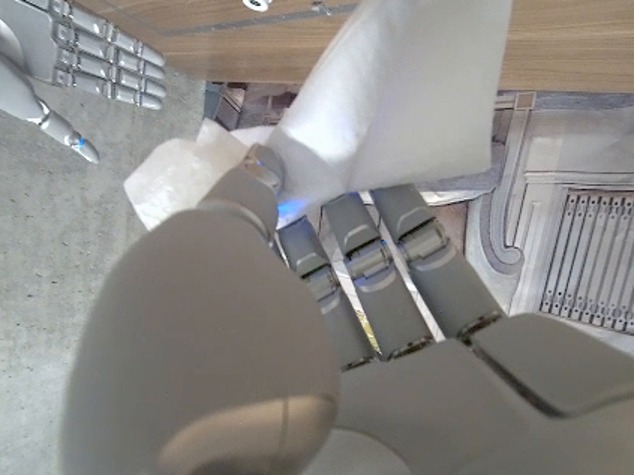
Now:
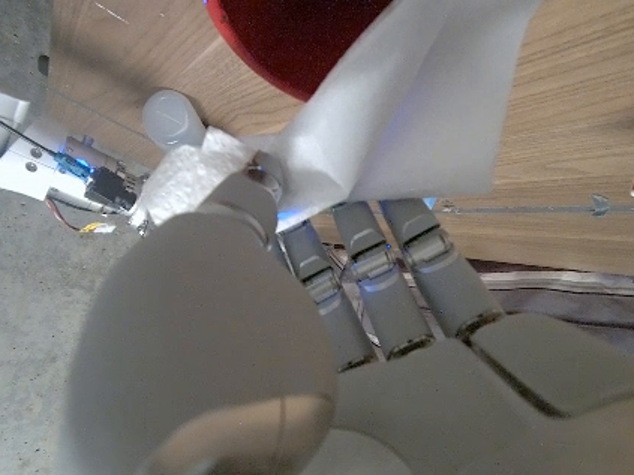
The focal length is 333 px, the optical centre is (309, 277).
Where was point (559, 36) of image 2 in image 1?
out of view
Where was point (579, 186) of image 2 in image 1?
out of view
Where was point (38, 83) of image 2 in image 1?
out of view
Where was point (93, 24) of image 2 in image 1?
out of view
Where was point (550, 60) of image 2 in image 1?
out of view
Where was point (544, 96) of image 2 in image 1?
out of view
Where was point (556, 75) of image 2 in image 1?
out of view
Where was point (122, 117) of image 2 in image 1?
out of view
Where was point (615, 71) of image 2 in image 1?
out of view
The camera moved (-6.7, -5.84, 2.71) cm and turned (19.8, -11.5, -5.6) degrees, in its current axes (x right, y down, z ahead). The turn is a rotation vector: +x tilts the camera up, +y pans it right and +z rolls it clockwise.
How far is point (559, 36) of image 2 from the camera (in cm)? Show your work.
Same point in image 1: out of view, so can't triangulate
Depth ≈ 19.0 cm
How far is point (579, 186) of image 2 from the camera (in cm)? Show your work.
Same point in image 1: out of view, so can't triangulate
Depth ≈ 33.2 cm
